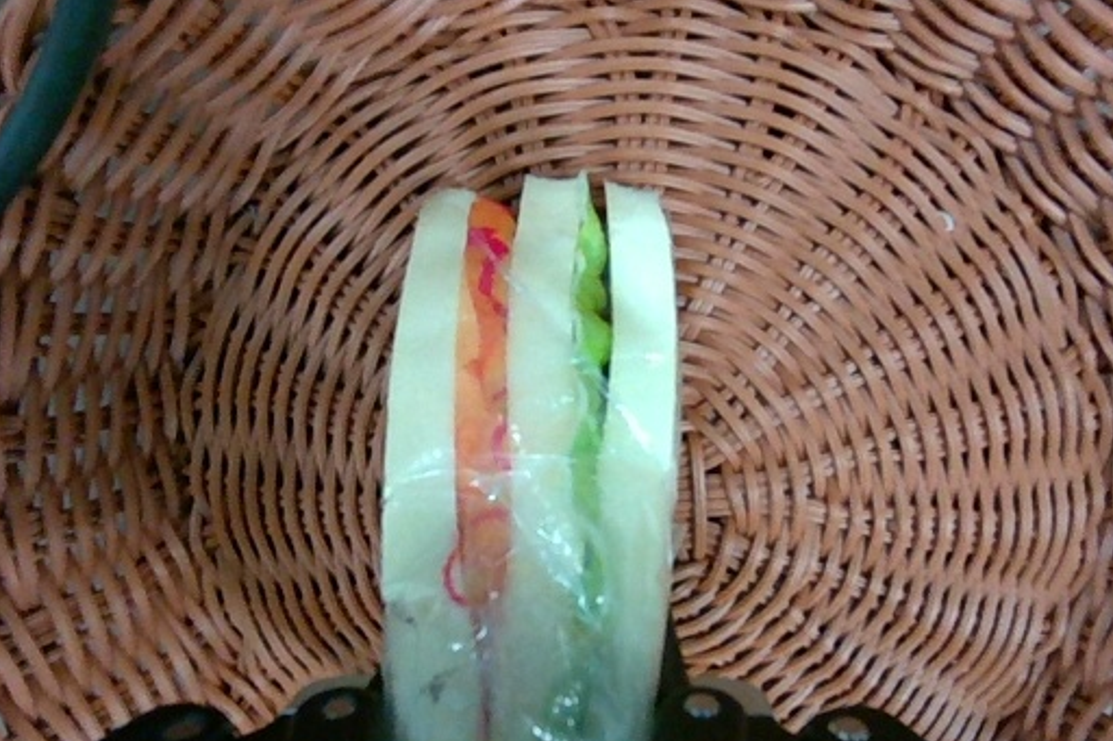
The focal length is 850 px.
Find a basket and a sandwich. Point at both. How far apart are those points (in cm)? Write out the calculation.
Basket: pixel (955, 270), depth ≈ 18.4 cm
Sandwich: pixel (531, 553), depth ≈ 12.6 cm
Gap in the image plane ≈ 10.0 cm
Depth gap = 18.4 − 12.6 = 5.8 cm
Straight-line distance = √(gap in the image plane² + depth gap²) = √(10.0² + 5.8²) = 11.6 cm
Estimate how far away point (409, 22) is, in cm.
17.5
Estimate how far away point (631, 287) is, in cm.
15.1
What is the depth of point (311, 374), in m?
0.194
